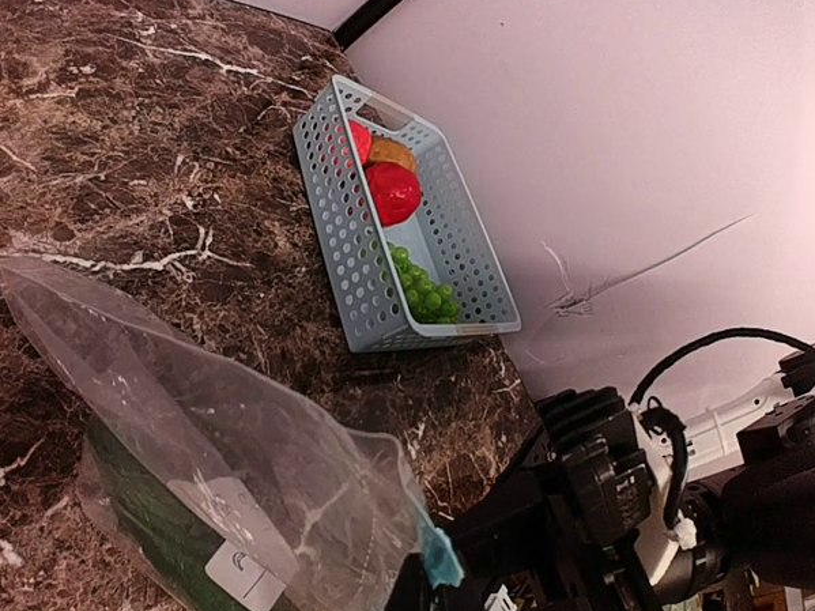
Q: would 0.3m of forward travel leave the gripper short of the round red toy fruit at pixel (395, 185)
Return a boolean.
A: True
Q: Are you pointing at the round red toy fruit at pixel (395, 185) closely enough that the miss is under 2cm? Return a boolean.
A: False
